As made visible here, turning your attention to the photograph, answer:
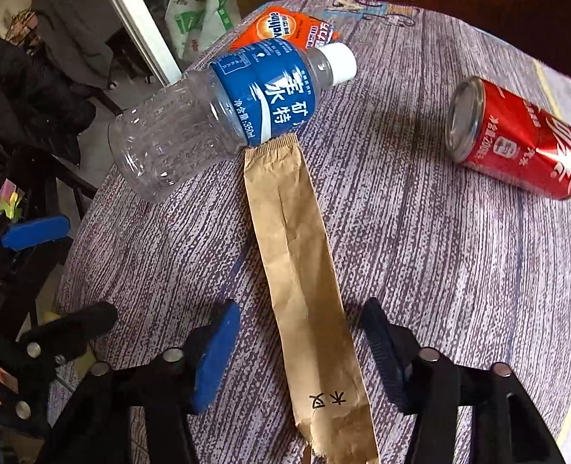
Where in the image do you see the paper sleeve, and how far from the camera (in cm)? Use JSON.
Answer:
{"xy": [301, 271], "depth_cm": 13.2}

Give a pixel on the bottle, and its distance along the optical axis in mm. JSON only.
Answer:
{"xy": [220, 108], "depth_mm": 124}

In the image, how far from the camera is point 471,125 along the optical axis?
10.2 centimetres

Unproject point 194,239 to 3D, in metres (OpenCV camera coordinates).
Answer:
(-0.055, 0.004, 0.154)

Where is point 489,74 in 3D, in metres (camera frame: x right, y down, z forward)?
(0.197, -0.158, 0.166)

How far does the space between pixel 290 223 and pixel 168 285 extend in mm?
82

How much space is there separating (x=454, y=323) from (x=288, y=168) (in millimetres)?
127

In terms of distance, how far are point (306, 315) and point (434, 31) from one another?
1.093 ft

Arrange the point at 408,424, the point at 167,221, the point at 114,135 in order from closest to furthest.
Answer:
the point at 408,424
the point at 114,135
the point at 167,221

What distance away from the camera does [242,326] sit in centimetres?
12.8

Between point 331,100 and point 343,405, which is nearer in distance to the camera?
point 343,405

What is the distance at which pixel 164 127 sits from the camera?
0.400 ft

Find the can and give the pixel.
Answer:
(528, 151)

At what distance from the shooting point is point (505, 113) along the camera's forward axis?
9.0 cm

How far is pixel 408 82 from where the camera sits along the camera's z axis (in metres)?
0.17

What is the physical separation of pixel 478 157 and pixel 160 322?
0.666ft

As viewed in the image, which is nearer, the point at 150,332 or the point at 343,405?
the point at 343,405

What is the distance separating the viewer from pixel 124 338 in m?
0.14

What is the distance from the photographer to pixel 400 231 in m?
0.13

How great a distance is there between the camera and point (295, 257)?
5.35 inches
